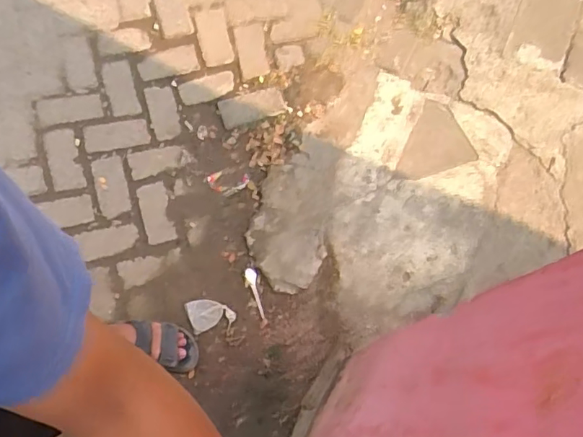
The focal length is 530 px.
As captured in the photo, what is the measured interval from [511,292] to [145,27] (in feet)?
4.931

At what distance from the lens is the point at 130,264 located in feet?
4.829

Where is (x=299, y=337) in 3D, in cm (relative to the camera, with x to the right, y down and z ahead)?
(2.2, 32.1, 144.2)

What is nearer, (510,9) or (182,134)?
(182,134)

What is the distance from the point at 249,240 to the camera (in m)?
1.537

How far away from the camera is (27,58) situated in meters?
1.609

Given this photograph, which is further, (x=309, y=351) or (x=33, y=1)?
(x=33, y=1)

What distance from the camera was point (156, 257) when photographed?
149.3 cm

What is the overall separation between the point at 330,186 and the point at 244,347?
0.529 m

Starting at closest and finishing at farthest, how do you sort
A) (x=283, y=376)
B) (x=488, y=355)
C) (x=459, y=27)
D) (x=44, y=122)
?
(x=488, y=355), (x=283, y=376), (x=44, y=122), (x=459, y=27)

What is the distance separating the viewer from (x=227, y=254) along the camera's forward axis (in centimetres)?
152.6

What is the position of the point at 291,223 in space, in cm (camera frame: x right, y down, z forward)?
(-0.2, 1.6, 153.6)

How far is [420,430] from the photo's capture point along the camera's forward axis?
59.7 centimetres

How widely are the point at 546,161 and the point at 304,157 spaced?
0.708 m

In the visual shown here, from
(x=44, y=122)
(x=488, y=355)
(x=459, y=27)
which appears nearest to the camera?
(x=488, y=355)

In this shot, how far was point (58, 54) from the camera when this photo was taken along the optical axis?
5.318 feet

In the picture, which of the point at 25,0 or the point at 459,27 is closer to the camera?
the point at 25,0

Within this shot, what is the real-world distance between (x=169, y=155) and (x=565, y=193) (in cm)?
116.7

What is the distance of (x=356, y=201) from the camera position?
5.135 ft

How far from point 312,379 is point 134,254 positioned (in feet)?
1.976

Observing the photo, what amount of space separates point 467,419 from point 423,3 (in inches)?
64.37

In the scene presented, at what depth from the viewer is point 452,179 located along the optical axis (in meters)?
1.587

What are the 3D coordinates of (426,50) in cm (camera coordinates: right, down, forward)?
(44.9, -56.1, 180.3)
